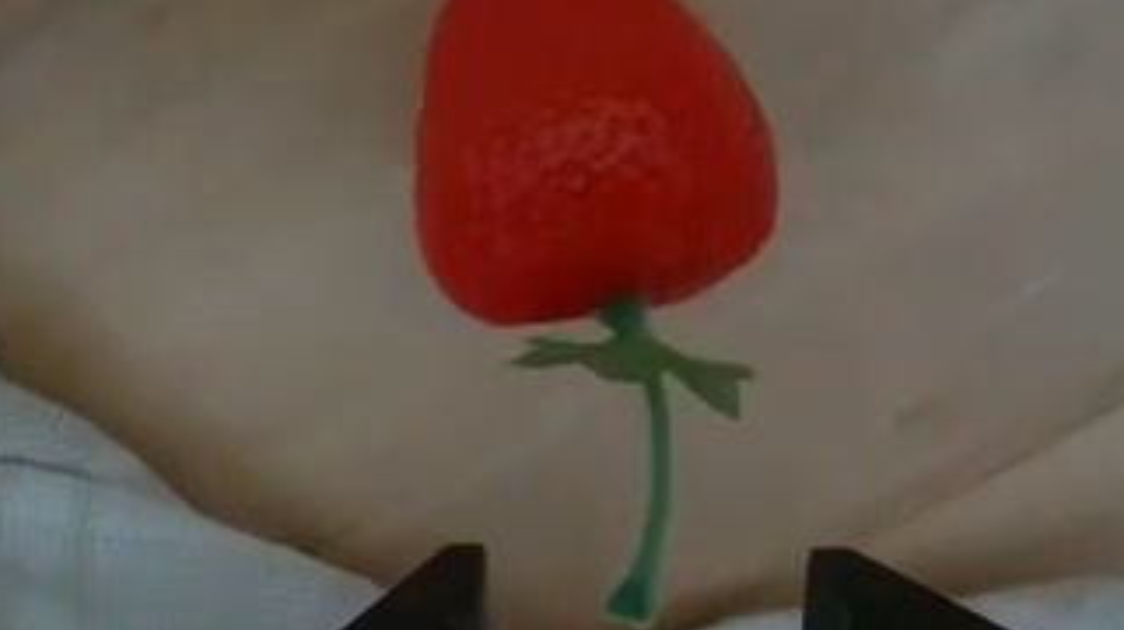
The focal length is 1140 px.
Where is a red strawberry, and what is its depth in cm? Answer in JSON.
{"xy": [593, 141], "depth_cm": 11.0}
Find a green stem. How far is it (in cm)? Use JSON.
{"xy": [660, 477], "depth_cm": 17.1}
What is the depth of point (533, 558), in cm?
17.7
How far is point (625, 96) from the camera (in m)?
0.110
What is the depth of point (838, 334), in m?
0.162
